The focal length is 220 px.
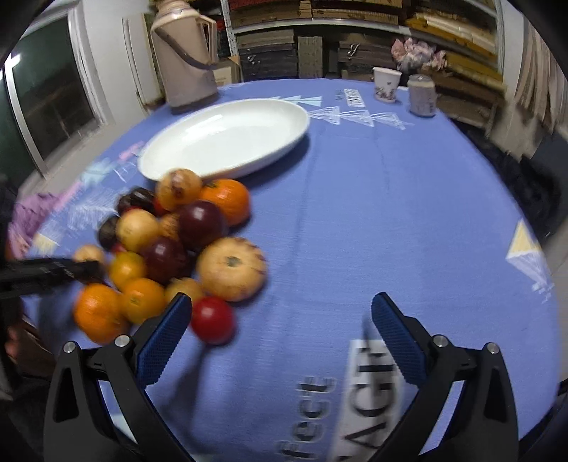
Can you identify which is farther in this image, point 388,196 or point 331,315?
point 388,196

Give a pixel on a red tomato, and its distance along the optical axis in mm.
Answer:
(212,320), 116 mm

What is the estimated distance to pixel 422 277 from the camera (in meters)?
0.141

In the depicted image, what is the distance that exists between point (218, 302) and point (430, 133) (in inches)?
16.60

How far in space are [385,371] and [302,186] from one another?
0.185 metres

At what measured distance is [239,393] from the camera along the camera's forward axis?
0.105m

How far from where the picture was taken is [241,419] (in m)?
0.092

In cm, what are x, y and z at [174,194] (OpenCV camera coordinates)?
(-8.9, -3.3, 16.5)

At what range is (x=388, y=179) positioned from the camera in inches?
8.64

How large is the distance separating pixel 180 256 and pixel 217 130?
0.909 ft

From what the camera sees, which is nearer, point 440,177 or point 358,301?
point 358,301

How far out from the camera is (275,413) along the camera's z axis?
3.70 inches

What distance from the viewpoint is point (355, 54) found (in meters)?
0.951

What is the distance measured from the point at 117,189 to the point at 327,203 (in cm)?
33.0

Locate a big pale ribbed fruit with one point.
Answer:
(231, 268)

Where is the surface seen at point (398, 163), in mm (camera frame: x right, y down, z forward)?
(151, -90, 240)

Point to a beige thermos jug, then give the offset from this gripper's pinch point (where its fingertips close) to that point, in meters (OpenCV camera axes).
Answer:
(186, 60), offset (-0.240, -0.476, 0.256)

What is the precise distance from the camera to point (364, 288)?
14.4 cm

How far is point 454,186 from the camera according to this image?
0.664ft

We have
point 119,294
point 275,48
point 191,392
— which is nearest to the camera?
point 191,392
